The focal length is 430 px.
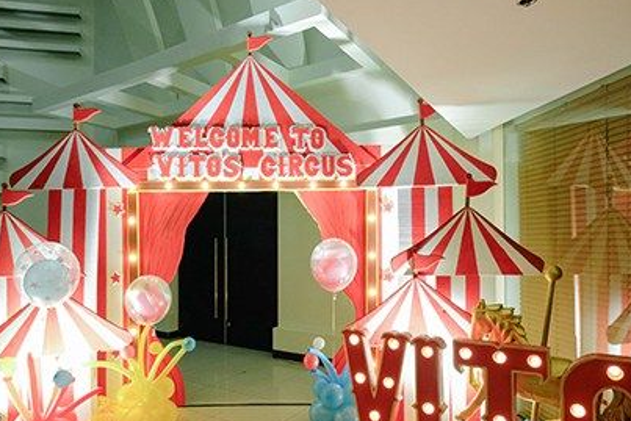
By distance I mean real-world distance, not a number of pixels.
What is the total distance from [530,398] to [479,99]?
6.47 ft

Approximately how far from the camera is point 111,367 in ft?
10.2

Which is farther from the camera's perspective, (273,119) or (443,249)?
(273,119)

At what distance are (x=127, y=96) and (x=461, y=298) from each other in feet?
13.8

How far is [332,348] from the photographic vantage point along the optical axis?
16.5 feet

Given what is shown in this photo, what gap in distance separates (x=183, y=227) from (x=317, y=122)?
1.51 meters

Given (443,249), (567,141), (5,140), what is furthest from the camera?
(5,140)

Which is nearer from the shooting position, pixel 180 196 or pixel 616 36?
pixel 616 36

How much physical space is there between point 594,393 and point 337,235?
2130mm

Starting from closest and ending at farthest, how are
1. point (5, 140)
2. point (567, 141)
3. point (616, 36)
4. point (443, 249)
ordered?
point (616, 36)
point (443, 249)
point (567, 141)
point (5, 140)

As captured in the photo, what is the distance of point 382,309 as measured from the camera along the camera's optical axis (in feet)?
10.7

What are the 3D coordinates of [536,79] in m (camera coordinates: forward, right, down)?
(2.77, 1.32, -0.78)

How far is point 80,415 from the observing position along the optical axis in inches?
123

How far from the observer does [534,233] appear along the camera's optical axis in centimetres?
385

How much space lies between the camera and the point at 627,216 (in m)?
2.94

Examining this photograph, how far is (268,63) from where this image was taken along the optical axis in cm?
473

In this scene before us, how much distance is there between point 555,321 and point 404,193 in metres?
1.60

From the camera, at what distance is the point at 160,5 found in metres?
6.00

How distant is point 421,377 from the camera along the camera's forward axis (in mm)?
2740

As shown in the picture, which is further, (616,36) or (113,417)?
(113,417)

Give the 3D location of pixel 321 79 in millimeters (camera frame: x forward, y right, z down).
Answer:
(4974, 50, -1469)

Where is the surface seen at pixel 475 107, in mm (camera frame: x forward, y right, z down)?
(3291, 1152, -741)

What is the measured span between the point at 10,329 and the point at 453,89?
134 inches
